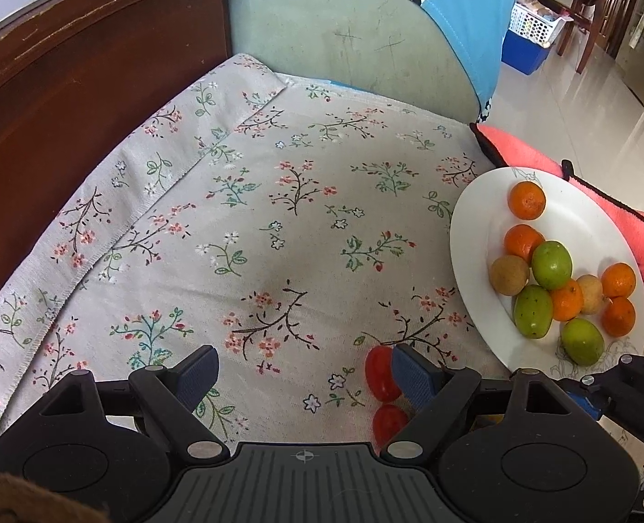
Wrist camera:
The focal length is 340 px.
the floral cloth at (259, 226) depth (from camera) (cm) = 23.5
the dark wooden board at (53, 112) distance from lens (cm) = 16.5
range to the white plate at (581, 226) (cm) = 24.3
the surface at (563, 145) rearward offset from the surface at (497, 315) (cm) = 74.2
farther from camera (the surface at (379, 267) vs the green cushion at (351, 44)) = green cushion at (351, 44)
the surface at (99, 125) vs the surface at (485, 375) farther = surface at (99, 125)
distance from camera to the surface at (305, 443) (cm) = 15.9
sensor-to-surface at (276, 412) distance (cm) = 16.8
